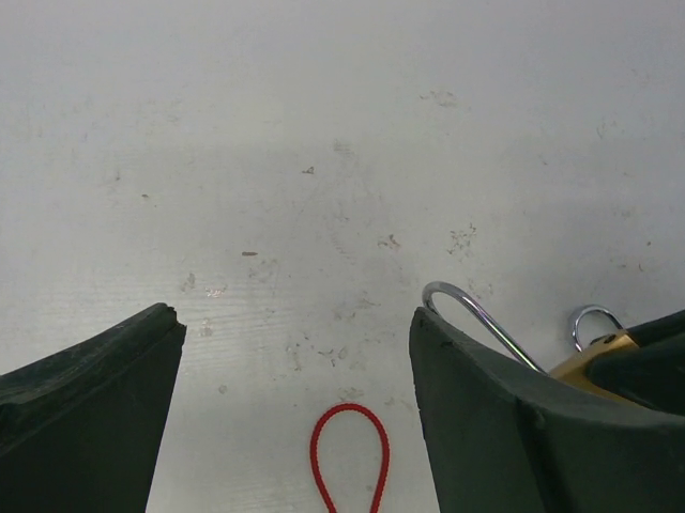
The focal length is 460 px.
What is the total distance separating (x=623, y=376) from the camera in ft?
0.784

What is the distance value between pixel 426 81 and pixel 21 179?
1.222 ft

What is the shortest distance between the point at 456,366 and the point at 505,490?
0.028 m

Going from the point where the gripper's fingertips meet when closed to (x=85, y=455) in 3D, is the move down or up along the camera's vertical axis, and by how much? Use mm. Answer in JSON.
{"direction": "down", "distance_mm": 19}

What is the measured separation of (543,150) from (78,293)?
44.7 cm

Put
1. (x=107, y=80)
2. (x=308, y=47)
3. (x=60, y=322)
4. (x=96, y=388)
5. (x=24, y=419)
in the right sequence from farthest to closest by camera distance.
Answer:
1. (x=308, y=47)
2. (x=107, y=80)
3. (x=60, y=322)
4. (x=96, y=388)
5. (x=24, y=419)

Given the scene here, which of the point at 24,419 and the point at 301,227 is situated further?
the point at 301,227

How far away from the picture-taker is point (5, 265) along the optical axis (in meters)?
0.332

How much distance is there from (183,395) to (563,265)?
36.1cm

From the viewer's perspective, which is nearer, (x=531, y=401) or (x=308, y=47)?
(x=531, y=401)

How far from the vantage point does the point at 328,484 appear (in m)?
0.356

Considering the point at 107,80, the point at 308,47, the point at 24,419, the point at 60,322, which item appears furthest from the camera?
the point at 308,47

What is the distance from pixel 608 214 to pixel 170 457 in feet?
1.510

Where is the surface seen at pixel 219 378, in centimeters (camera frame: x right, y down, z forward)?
(-9.6, 9.6, 35.3)

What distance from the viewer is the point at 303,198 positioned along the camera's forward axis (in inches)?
15.90

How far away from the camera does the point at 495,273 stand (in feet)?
1.422

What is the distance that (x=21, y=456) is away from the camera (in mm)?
65

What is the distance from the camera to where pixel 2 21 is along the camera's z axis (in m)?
0.373

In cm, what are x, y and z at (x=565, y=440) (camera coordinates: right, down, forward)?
(2.7, 2.3, 5.9)

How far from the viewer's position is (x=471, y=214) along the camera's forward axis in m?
0.442

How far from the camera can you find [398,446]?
1.233 feet

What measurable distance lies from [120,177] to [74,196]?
0.126 feet

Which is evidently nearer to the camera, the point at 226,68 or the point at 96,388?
the point at 96,388

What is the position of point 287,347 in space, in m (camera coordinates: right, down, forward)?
(-0.045, 0.074, 0.372)

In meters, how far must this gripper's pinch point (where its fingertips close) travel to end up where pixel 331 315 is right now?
0.240

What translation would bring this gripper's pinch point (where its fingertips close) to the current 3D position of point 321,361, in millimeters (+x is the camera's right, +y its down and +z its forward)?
(-1, 67, 228)

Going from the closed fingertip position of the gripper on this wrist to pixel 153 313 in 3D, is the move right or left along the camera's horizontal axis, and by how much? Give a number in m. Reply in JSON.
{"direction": "left", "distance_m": 0.037}
